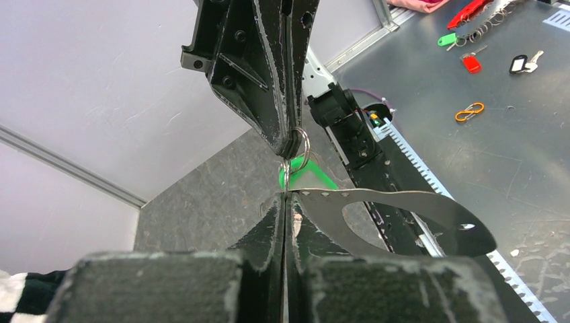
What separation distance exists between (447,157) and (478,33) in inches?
12.32

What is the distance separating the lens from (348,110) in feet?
1.858

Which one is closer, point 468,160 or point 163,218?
point 468,160

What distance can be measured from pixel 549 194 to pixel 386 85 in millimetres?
399

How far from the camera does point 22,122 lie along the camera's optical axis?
788 millimetres

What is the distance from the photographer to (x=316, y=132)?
73.9cm

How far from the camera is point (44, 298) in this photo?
482 millimetres

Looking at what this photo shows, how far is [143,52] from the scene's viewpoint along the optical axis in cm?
74.3

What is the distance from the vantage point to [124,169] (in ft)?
3.161

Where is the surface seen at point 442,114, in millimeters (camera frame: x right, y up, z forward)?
(301, 95, 569)

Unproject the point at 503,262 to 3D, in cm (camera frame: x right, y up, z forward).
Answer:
(29.1, -13.6, 39.0)

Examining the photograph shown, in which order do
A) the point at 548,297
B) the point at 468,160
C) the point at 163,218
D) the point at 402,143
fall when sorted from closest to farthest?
the point at 548,297, the point at 468,160, the point at 402,143, the point at 163,218

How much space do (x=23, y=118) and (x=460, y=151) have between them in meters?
1.065

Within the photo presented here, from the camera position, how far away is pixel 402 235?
484 mm

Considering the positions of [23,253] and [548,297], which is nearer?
[548,297]

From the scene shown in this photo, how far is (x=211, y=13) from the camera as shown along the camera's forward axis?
181 millimetres

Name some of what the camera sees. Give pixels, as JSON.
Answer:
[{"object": "green key", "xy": [306, 176]}, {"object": "keyring", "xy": [307, 149]}]

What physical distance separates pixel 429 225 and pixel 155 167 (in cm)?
86.1
